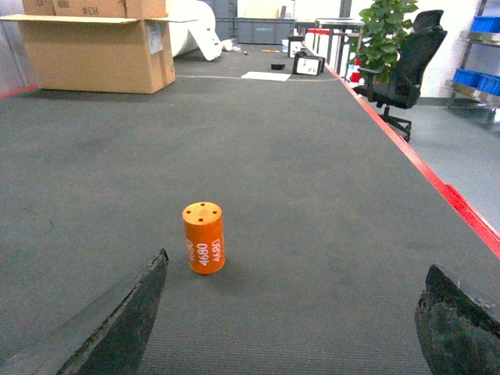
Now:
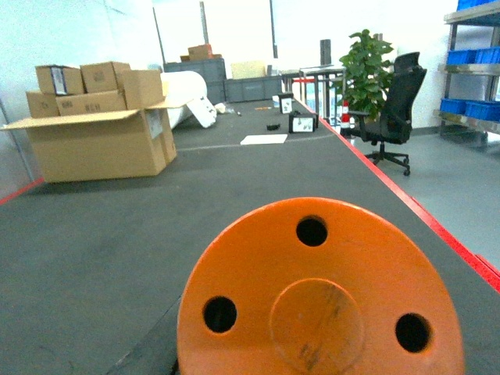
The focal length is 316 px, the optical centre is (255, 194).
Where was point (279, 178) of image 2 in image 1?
[274, 108]
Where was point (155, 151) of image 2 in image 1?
[153, 68]
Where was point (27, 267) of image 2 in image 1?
[15, 151]
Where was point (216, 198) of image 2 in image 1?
[209, 118]
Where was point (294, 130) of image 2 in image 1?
[298, 71]
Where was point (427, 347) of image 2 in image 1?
on the gripper
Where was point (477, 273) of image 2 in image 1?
[443, 197]
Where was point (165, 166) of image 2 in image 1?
[162, 87]
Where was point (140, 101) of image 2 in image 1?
[140, 11]
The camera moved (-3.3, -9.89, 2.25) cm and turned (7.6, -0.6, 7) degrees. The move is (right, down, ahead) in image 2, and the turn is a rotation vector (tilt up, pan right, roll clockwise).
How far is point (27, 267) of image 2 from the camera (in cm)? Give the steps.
Same point in image 1: (15, 151)
Lens distortion: small
With the camera's turn undone = (15, 151) rotated by (-7.6, 0.6, -7) degrees = (20, 222)
Parallax in y = 222 - 267 = -45 px
Pixels from centre = 222 - 194 = 28 px
Depth = (focal length * move down - pixels from centre * move ahead) / parallax = (316 * (-9.89) - 28 * 2.25) / (-45) = (-3125.24 - 63) / (-45) = -3188.24 / (-45) = 70.8 cm
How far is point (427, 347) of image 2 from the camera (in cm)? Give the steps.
Same point in image 1: it moves with the camera, so can't triangulate
Estimated depth ≈ 6.9 cm
